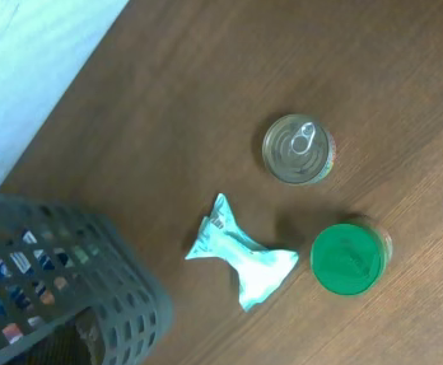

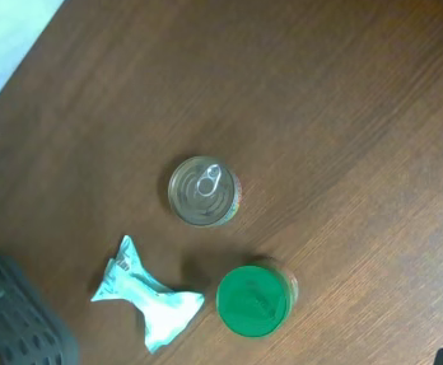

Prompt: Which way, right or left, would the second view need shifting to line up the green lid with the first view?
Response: right

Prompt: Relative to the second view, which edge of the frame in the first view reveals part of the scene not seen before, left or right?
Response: left

